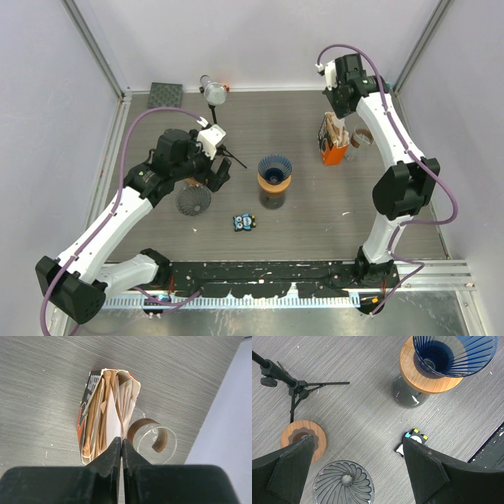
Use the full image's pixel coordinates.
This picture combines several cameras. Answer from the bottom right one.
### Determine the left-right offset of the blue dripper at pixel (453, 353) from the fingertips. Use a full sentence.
Lining my fingers up with the blue dripper at pixel (453, 353) takes a sideways move of 13.7 cm to the right.

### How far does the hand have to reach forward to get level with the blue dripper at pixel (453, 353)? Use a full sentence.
The remaining forward travel before the fingers are even with the blue dripper at pixel (453, 353) is 13.1 cm.

